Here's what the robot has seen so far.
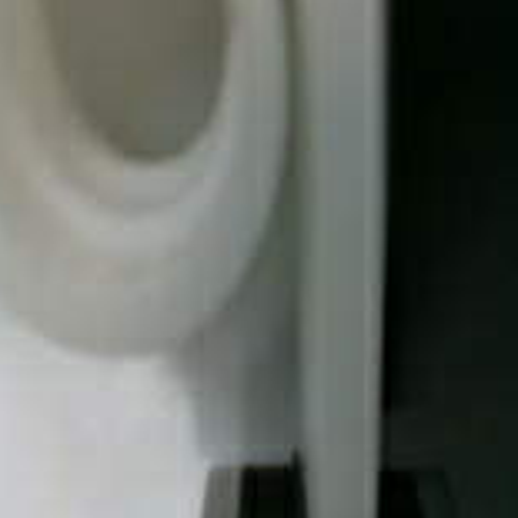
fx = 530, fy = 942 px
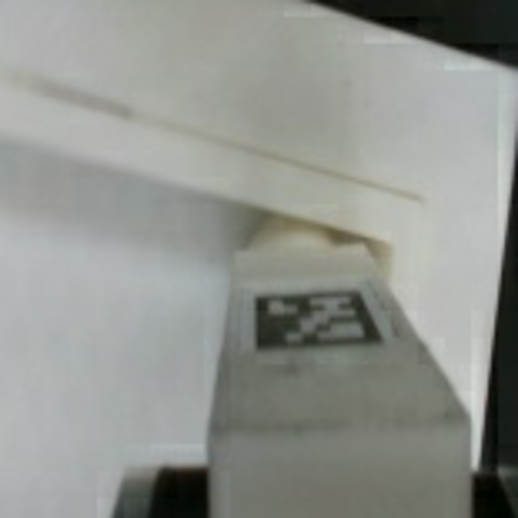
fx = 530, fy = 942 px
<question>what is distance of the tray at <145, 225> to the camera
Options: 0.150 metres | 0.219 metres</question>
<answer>0.150 metres</answer>
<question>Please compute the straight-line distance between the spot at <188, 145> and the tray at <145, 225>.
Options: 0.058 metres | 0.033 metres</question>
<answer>0.033 metres</answer>
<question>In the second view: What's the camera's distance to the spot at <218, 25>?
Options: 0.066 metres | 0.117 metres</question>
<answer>0.117 metres</answer>
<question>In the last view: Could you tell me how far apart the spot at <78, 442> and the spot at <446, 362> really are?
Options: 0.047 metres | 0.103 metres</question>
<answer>0.103 metres</answer>
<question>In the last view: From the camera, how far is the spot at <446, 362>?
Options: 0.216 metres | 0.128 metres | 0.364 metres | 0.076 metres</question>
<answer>0.128 metres</answer>
